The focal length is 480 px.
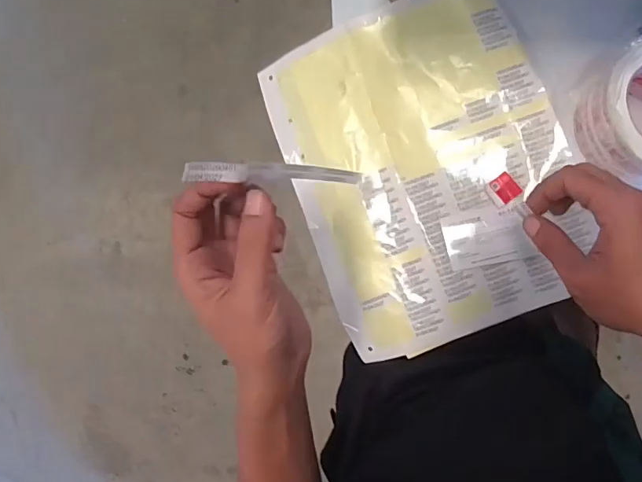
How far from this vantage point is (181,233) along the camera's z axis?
277 mm

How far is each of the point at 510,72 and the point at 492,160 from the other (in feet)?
0.288

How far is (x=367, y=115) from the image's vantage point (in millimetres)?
443

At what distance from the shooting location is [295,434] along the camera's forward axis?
326 mm

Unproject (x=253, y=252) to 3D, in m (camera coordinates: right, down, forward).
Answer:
(-0.036, 0.006, 0.256)

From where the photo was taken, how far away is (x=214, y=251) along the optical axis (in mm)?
286

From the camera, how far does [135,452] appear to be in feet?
5.009

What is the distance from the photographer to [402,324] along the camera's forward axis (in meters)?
0.446

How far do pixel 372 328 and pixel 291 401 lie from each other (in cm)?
16.4

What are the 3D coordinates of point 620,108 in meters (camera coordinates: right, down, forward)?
(0.224, -0.109, 0.310)

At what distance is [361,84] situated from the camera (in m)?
0.444

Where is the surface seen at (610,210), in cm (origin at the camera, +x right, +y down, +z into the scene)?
(16.6, -2.1, 24.4)

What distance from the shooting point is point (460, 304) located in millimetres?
429

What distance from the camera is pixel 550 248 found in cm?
27.9
